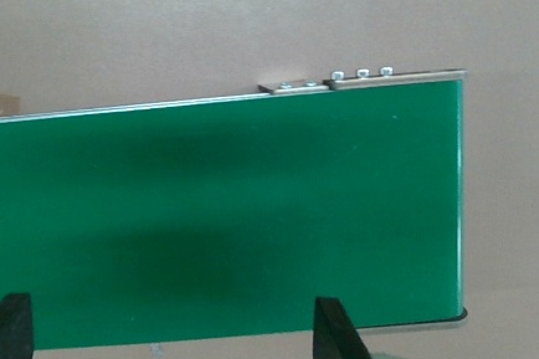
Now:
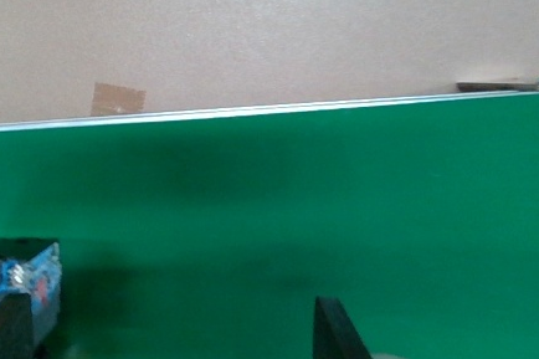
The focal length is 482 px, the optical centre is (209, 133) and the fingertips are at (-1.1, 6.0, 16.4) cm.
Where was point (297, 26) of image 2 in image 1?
[133, 44]
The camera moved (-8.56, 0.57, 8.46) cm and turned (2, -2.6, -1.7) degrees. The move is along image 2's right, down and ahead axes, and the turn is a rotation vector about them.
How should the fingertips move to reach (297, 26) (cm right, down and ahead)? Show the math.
Same point in image 1: (133, 44)
Lens distortion: small
Without the rotation = (133, 44) rotated by (-2, 2.6, 1.7) degrees = (158, 60)
Parallax in x = 158 − 297 = -139 px
Pixels from centre = 158 − 209 = -51 px
Depth = (focal length × move right − pixels from centre × move ahead) / parallax = (482 × (-8.56) − (-51) × 8.46) / (-139) = (-4125.92 − (-431.46)) / (-139) = -3694.46 / (-139) = 26.6 cm
Right of the camera = (x − centre x) × depth / focal length = (297 − 209) × 26.6 / 482 = 4.9 cm
Down from the camera = (y − centre y) × depth / focal length = (26 − 133) × 26.6 / 482 = -5.9 cm
From the fingertips = (right, down, depth) − fingertips = (4.9, -5.9, 26.6) − (-1.1, 6.0, 16.4) = (6.0, -11.9, 10.2) cm
Between the fingers? no
